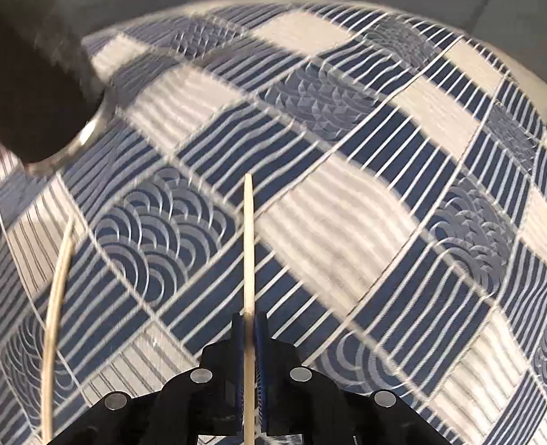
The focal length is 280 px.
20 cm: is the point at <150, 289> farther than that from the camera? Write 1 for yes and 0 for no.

0

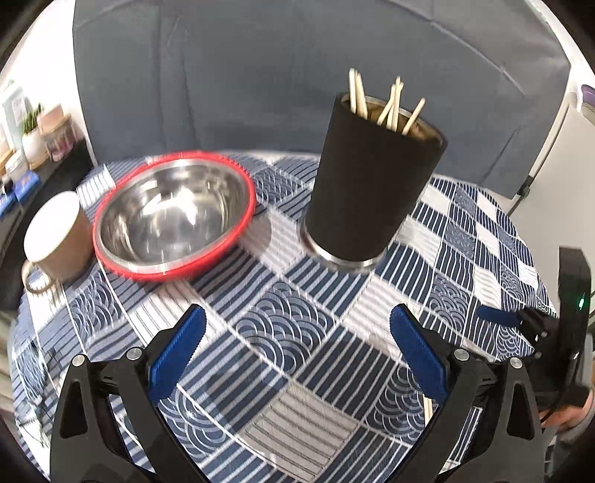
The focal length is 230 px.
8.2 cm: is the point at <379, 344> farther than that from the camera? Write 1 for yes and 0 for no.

1

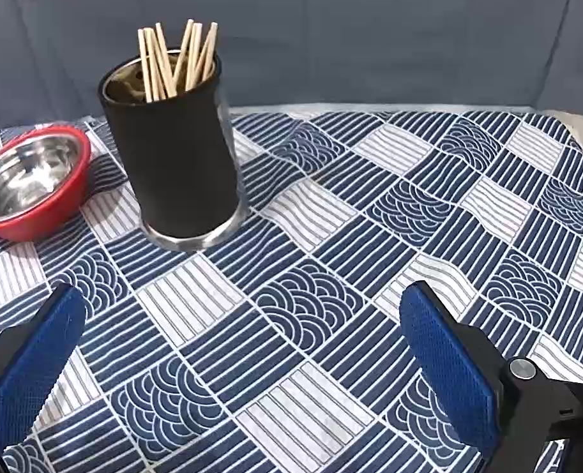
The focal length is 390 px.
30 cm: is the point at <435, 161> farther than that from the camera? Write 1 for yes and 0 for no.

1

